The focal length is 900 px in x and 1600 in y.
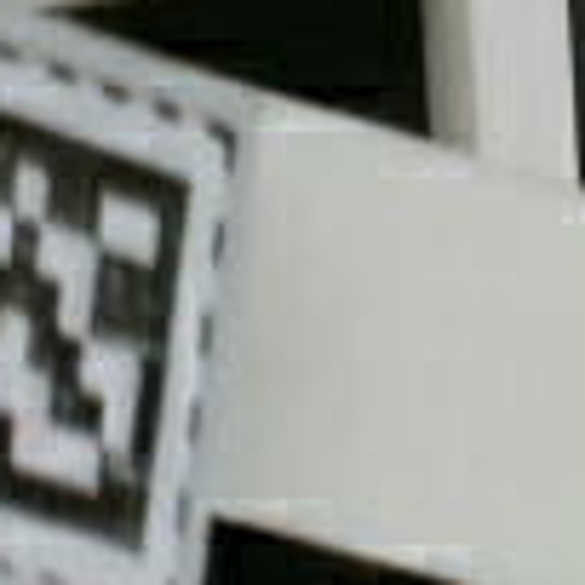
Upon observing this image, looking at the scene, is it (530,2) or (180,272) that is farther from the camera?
(530,2)

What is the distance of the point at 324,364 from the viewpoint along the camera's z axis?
0.109 meters

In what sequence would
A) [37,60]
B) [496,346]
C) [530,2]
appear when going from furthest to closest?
[530,2]
[496,346]
[37,60]

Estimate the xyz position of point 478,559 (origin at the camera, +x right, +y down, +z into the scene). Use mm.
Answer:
(22, 18, 114)

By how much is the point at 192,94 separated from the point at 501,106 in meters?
0.124

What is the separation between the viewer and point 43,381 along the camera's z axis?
3.01 inches

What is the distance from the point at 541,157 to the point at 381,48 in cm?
4.1

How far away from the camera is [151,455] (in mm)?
78

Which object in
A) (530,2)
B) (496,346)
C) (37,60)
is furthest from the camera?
(530,2)

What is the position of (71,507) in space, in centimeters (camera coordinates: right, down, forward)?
(-1.9, 1.0, 7.7)

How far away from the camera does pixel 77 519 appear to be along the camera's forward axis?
3.05 inches

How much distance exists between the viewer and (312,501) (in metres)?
0.110

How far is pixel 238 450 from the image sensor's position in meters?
0.108

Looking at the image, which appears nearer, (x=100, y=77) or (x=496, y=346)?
(x=100, y=77)

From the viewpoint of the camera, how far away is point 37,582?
7.7cm

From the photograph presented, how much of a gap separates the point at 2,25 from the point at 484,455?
0.066m

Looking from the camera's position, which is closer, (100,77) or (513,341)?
(100,77)

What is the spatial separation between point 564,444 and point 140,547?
59 mm

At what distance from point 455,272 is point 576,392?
17mm

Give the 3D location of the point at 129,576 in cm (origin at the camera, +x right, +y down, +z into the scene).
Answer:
(-1.4, 1.4, 7.8)

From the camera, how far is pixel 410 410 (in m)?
0.111

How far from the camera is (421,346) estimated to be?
111mm
